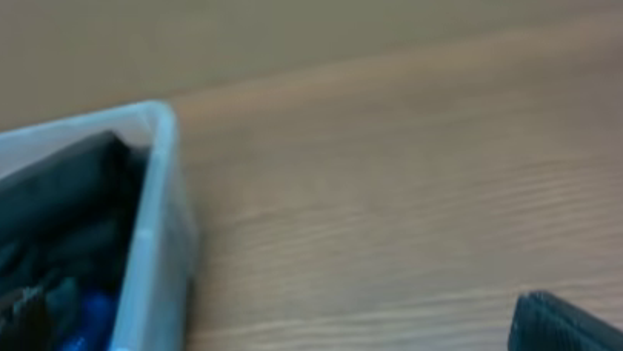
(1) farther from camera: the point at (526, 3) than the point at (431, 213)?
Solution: Yes.
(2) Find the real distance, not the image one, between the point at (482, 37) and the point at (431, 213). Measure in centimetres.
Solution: 30.8 centimeters.
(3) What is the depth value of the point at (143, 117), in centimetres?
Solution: 42.8 centimeters.
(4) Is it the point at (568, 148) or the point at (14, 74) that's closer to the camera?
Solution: The point at (568, 148).
